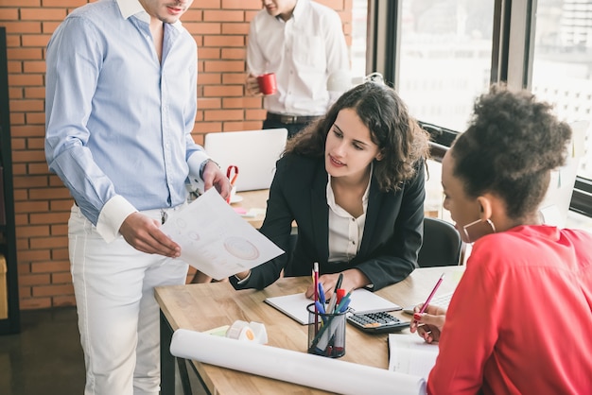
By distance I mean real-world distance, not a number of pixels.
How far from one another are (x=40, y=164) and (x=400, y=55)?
2396mm

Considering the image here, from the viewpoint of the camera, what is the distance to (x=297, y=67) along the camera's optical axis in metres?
4.34

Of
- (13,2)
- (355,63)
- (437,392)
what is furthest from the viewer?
(355,63)

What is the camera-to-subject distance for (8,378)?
11.1ft

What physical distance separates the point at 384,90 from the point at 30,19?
8.50 feet

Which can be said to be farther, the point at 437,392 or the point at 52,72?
the point at 52,72

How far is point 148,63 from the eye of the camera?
2195 mm

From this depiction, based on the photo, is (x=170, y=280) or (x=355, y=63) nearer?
(x=170, y=280)

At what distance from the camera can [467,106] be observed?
421 cm

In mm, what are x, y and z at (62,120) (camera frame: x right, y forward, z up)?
(-646, 2020, 214)

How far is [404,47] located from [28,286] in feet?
9.20

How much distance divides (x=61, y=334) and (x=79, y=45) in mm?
2336

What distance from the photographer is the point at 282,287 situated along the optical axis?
210cm

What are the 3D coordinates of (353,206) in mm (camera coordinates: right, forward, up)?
(179, 2275, -28)

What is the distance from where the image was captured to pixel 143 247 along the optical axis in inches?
76.3

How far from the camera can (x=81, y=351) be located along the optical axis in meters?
3.73

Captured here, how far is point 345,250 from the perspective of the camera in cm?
227

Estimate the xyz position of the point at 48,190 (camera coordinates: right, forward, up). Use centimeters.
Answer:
(-144, 424, 4)

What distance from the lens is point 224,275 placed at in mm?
1879

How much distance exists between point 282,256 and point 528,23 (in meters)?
1.99

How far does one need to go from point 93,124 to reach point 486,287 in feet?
4.37

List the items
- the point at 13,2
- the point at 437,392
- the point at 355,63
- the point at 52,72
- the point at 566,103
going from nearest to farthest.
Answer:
the point at 437,392, the point at 52,72, the point at 566,103, the point at 13,2, the point at 355,63

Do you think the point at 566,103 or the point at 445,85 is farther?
the point at 445,85
